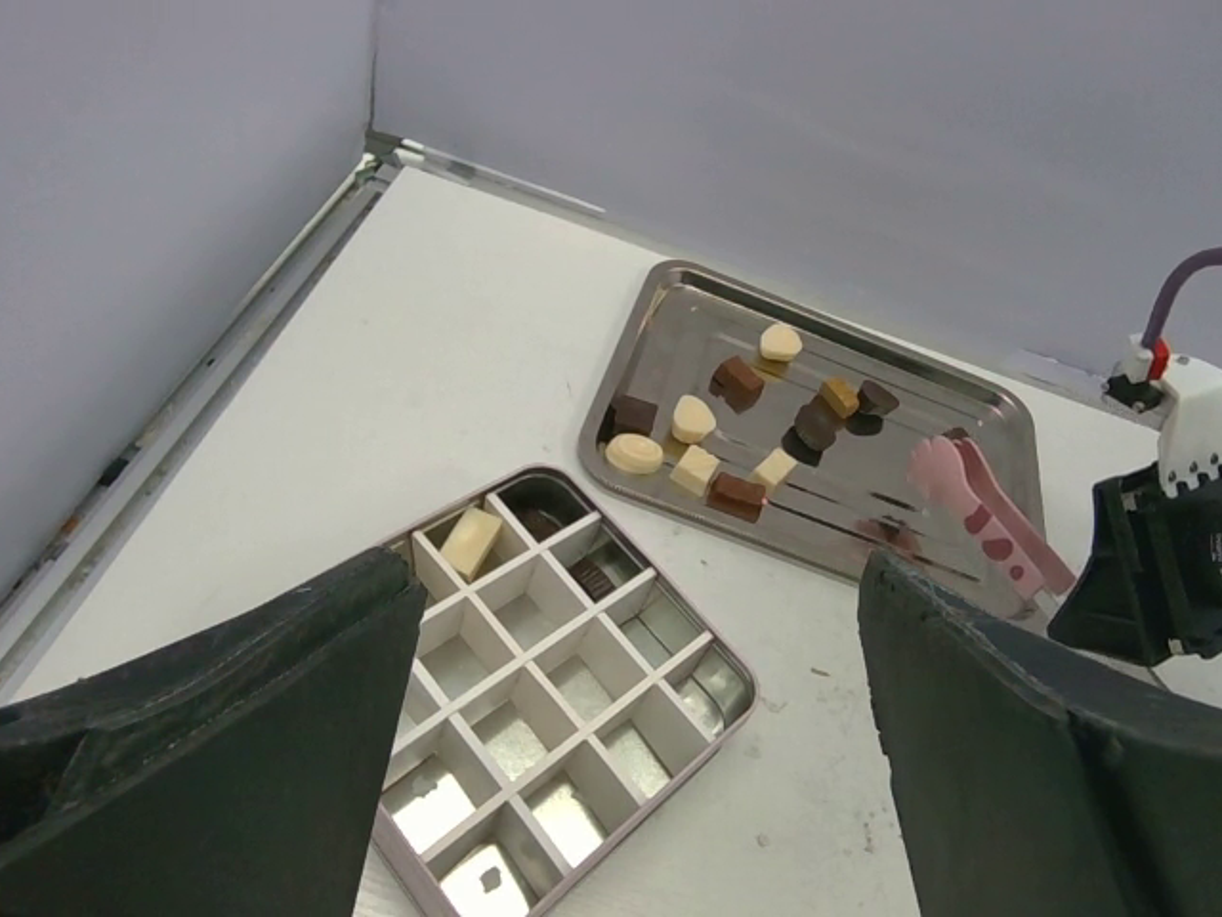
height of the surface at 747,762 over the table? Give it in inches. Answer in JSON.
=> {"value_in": 0.0}
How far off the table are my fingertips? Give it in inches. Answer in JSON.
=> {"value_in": 11.8}
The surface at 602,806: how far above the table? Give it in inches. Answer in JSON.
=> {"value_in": 1.1}
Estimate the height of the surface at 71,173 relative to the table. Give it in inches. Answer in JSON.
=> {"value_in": 5.6}
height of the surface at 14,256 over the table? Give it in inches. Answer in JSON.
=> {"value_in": 4.9}
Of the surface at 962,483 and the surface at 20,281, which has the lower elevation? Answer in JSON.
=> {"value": "surface at 962,483"}
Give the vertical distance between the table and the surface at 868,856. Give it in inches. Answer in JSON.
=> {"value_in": 0.0}
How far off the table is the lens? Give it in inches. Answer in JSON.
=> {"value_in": 16.7}
